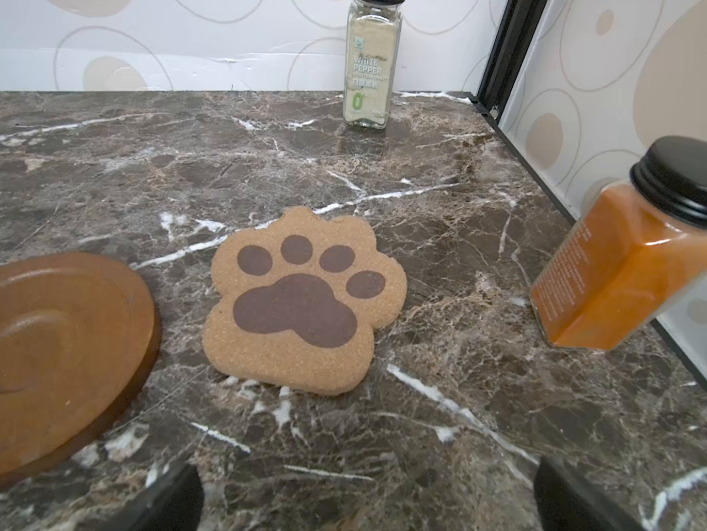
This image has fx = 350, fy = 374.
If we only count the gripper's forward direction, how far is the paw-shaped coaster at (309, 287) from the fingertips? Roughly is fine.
12 cm
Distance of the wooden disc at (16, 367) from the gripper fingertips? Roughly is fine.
17 cm
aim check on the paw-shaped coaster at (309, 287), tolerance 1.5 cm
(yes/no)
no
